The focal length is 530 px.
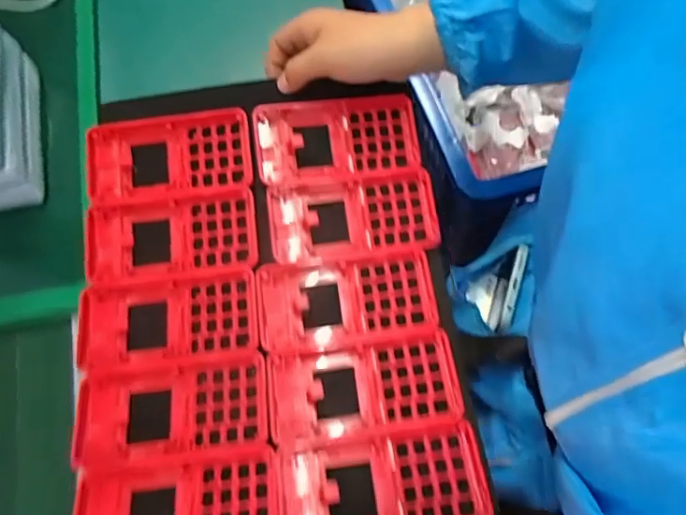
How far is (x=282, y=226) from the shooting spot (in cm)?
40.3

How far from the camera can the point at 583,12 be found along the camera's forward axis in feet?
1.124

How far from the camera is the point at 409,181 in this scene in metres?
0.407

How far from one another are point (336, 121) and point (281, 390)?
21.1 centimetres

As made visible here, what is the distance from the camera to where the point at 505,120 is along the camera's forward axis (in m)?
0.636

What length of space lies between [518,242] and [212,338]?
25.2 centimetres

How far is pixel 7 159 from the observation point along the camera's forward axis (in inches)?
20.01

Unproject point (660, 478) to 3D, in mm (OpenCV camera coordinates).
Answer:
(111, 77, 180)

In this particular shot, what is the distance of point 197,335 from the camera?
381 mm

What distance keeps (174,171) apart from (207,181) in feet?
0.096

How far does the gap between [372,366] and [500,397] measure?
10.5 cm

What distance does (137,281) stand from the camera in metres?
0.389

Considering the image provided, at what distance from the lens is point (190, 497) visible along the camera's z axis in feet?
1.093

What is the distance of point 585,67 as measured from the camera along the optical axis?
0.282m

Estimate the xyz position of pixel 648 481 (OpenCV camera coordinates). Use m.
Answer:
(0.110, 0.080, 0.186)

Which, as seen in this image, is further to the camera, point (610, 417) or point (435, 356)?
point (435, 356)

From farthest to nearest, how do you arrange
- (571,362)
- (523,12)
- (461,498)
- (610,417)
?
1. (523,12)
2. (461,498)
3. (571,362)
4. (610,417)

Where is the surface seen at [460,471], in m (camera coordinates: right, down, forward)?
(0.074, 0.133, 0.329)

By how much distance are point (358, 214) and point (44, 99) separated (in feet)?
1.369

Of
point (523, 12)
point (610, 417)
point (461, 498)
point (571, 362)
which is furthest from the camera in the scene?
point (523, 12)

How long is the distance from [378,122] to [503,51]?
10.8 centimetres

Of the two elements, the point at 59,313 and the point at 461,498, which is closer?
the point at 461,498

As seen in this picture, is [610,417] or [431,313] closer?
[610,417]
